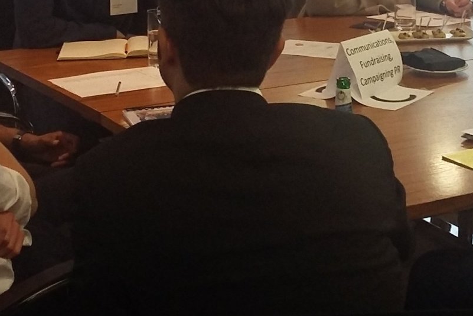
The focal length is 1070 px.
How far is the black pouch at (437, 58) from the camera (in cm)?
306.8
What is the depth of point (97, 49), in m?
3.254
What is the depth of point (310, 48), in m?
3.352
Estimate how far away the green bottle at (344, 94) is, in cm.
268.2
